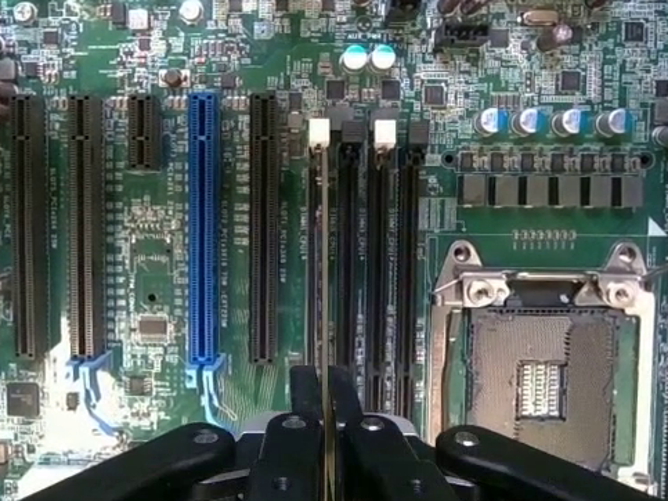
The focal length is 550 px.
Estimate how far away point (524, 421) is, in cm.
18.6
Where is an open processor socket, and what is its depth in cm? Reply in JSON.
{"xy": [544, 363], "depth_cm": 18.5}
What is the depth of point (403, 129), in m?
0.185
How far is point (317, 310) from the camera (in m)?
0.188
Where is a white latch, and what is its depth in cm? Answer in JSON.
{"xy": [320, 132], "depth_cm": 16.9}
